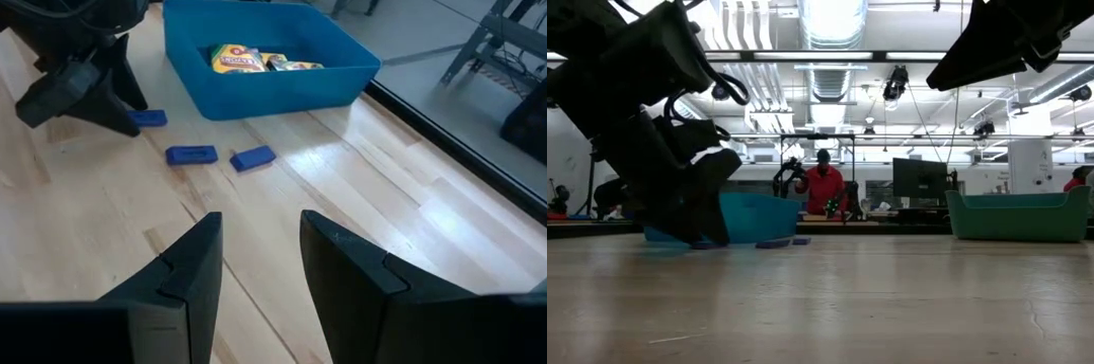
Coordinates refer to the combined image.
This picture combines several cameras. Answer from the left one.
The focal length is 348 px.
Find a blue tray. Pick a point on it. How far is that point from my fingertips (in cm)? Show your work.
Where the fingertips would meet: at (269, 232), depth ≈ 10.9 cm
Blue tray: at (263, 83), depth ≈ 38.4 cm
Ahead = object depth - fingertip depth = 38.4 - 10.9 = 27.5 cm
Right of the fingertips ≈ 2.0 cm
Down from the fingertips ≈ -11.7 cm
Straight-line distance = sqrt(ahead^2 + right^2 + down^2) = sqrt(27.5^2 + 2.0^2 + (-11.7)^2) = 30.0 cm
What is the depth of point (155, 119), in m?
0.373
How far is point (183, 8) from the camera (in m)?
0.465
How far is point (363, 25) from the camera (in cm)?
323.1
